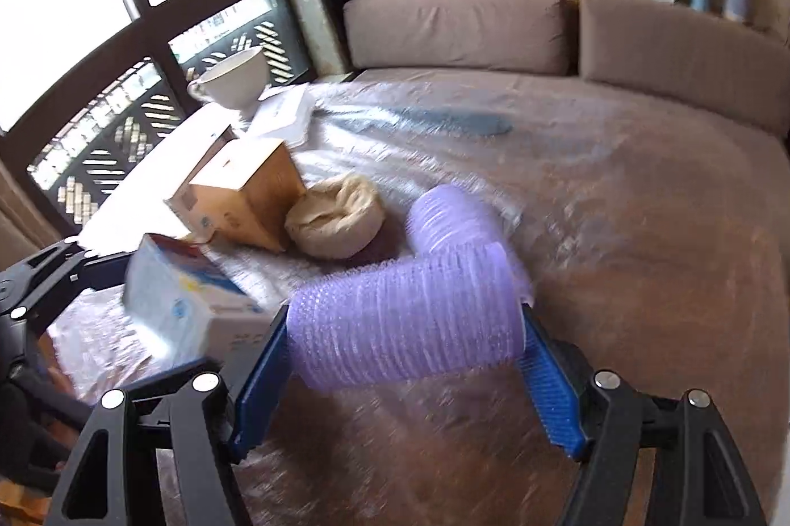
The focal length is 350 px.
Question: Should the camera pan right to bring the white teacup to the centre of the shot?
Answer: no

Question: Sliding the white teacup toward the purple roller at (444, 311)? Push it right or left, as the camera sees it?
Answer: right

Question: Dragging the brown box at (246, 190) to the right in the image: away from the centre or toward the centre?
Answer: toward the centre

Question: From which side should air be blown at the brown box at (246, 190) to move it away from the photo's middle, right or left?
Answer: right

